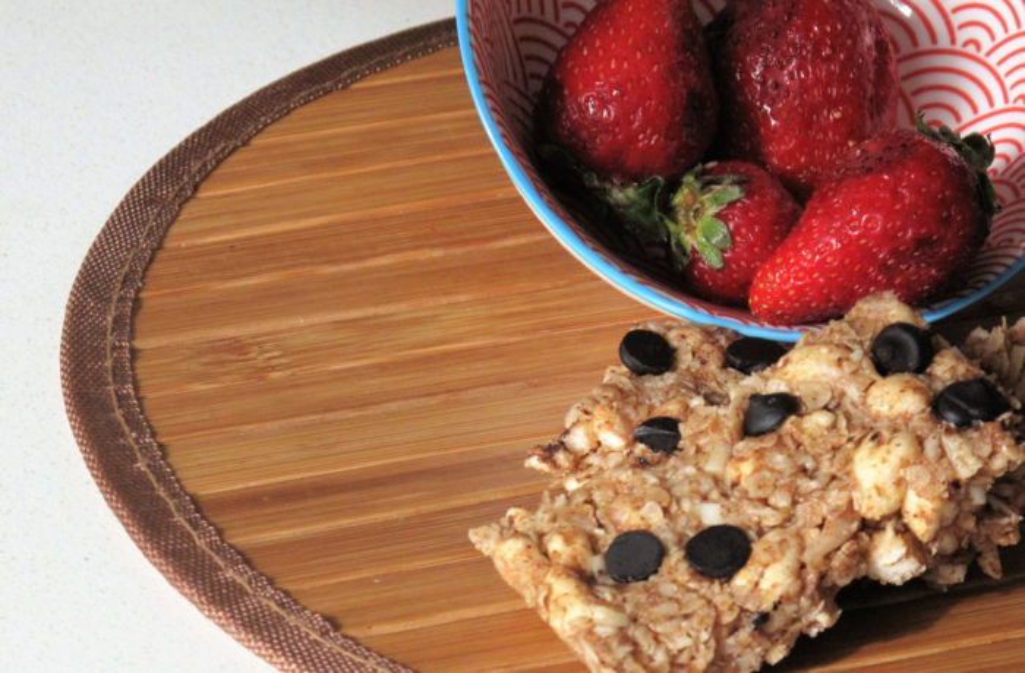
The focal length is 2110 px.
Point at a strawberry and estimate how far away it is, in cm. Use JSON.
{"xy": [883, 226], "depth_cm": 30.9}
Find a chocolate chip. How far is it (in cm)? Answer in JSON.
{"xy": [970, 403], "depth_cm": 28.2}
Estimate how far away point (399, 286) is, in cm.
34.9
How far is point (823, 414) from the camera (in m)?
0.287
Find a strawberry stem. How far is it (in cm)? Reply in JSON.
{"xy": [971, 157], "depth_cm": 33.0}
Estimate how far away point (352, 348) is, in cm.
33.7
